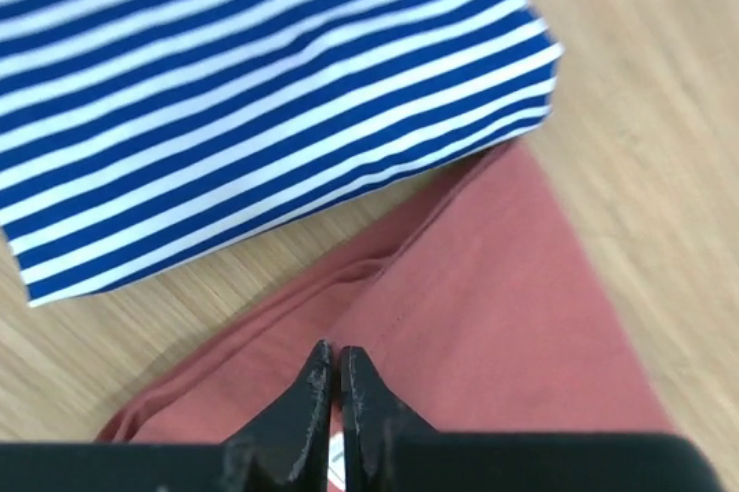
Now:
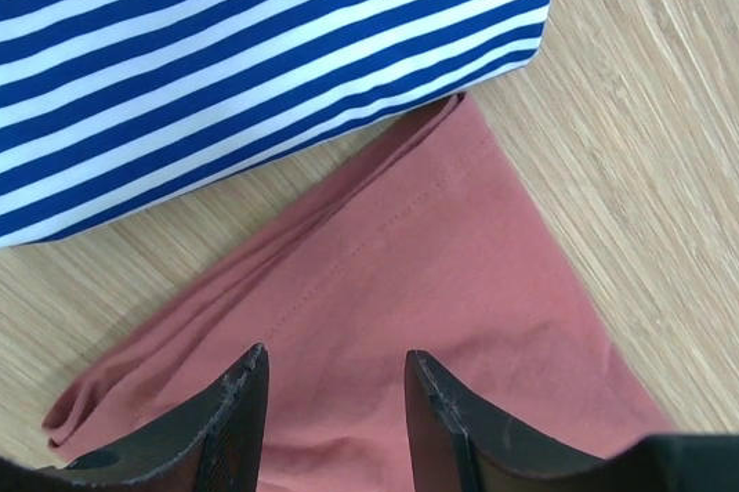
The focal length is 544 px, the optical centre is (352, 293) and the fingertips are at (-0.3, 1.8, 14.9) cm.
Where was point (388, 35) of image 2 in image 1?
[399, 110]
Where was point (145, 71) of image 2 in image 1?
[182, 149]
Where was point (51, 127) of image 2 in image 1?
[103, 198]
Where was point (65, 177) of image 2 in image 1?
[115, 240]
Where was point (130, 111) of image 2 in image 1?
[169, 183]
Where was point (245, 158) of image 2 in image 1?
[269, 221]
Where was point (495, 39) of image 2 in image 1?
[501, 110]
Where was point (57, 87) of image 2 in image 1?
[108, 165]
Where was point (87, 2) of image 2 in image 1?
[133, 93]
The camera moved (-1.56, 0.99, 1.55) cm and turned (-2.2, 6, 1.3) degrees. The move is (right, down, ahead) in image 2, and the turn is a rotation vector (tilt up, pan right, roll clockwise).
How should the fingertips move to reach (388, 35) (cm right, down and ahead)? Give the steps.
Same point in image 1: (399, 110)
Lens distortion: small
Corrected for the turn = (399, 110) rotated by (2.2, -6, -1.3) degrees = (338, 87)
Shift in y = 87 - 35 = 52 px
Pixels from centre = 87 - 293 = -206 px
Depth = (focal length * move down - pixels from centre * move ahead) / shift = (544 * 0.99 - (-206) * 1.55) / 52 = (538.56 - (-319.3)) / 52 = 857.86 / 52 = 16.5 cm
Right of the camera = (x - centre x) * depth / focal length = (388 - 352) * 16.5 / 544 = 1.1 cm
Down from the camera = (y - centre y) * depth / focal length = (35 - 293) * 16.5 / 544 = -7.8 cm
Offset = (right, down, depth) - fingertips = (1.1, -7.8, 16.5) - (-0.3, 1.8, 14.9) = (1.4, -9.6, 1.6) cm
Between the fingers? no
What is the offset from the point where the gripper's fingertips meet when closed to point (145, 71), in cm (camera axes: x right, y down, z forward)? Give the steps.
Same point in image 1: (182, 149)
Lens distortion: small
Corrected for the turn = (182, 149) rotated by (2.2, -6, -1.3) degrees = (111, 125)
Shift in y = 125 - 71 = 54 px
Pixels from centre = 125 - 293 = -168 px
Depth = (focal length * move down - pixels from centre * move ahead) / shift = (544 * 0.99 - (-168) * 1.55) / 54 = (538.56 - (-260.4)) / 54 = 798.96 / 54 = 14.8 cm
Right of the camera = (x - centre x) * depth / focal length = (145 - 352) * 14.8 / 544 = -5.6 cm
Down from the camera = (y - centre y) * depth / focal length = (71 - 293) * 14.8 / 544 = -6.0 cm
Offset = (right, down, depth) - fingertips = (-5.6, -6.0, 14.8) - (-0.3, 1.8, 14.9) = (-5.3, -7.8, -0.1) cm
Between the fingers? no
